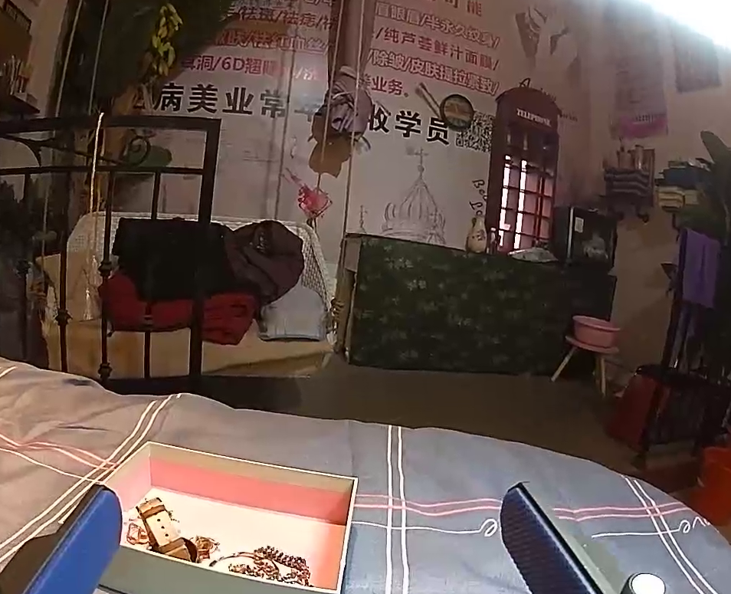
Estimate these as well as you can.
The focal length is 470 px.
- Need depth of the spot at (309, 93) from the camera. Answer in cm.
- 278.4 cm
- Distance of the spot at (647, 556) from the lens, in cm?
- 35.6 cm
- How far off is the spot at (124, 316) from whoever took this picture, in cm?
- 150.3 cm
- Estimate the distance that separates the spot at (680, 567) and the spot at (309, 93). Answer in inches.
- 116.8 in
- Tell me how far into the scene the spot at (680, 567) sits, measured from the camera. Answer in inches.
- 13.1 in
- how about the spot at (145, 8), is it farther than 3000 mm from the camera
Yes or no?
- No
